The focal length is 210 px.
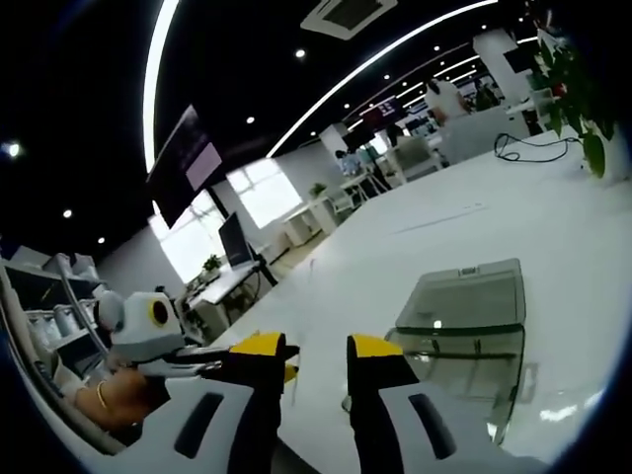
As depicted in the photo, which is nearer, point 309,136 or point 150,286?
point 150,286

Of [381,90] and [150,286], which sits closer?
[150,286]

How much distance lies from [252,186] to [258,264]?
4704mm

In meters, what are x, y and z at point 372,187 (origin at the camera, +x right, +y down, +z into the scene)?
(1.103, -1.071, 3.920)

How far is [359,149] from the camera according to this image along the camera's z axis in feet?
11.930

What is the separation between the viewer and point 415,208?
665mm

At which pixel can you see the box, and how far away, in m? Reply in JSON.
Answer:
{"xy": [464, 322], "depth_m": 0.175}

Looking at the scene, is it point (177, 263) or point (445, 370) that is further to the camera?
point (177, 263)

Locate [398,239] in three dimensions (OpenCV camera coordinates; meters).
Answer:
(0.224, -0.005, 0.543)

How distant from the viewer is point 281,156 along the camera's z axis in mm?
5345

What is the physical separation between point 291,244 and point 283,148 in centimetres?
270.5

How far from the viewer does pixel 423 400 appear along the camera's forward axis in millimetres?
47

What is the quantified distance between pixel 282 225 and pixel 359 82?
4.023 meters

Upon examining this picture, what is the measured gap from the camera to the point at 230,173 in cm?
485.6

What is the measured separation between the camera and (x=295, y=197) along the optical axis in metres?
5.565

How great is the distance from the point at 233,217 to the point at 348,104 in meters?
5.312

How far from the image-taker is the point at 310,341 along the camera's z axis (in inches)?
14.56

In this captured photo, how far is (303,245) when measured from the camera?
4.816 meters
